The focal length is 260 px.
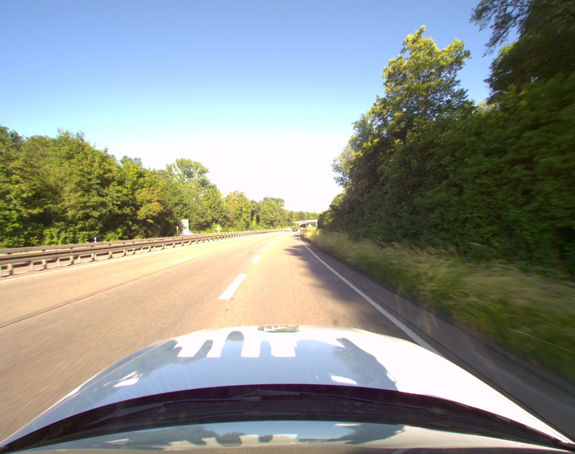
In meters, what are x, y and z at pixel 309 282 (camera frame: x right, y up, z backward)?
(0.59, -1.56, -7.37)

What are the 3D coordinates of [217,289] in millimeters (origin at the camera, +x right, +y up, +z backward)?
(-1851, -1608, -6661)

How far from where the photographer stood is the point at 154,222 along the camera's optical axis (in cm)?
4711

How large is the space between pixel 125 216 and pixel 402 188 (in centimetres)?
4060

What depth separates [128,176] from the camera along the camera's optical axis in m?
42.2

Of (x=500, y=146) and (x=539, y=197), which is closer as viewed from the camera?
(x=539, y=197)

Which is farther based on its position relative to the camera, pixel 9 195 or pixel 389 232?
pixel 9 195

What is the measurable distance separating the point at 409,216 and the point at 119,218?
42217mm

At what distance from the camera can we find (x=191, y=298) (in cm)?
578

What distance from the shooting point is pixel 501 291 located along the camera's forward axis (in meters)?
3.12

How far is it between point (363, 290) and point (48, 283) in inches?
351

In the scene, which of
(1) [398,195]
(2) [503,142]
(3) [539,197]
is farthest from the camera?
(1) [398,195]

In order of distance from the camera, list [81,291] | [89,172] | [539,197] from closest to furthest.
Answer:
[81,291]
[539,197]
[89,172]

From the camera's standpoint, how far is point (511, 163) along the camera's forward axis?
299 inches

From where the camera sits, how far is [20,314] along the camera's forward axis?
4499mm

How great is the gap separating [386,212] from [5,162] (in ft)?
117

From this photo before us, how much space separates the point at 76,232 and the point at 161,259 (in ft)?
88.7

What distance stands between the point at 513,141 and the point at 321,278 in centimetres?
662

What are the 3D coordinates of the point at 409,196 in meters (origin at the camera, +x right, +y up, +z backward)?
(6.16, 1.53, -13.40)

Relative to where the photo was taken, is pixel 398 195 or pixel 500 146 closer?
pixel 500 146

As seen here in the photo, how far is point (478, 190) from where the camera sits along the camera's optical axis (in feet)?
27.6

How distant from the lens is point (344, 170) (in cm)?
2674

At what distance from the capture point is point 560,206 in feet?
20.3
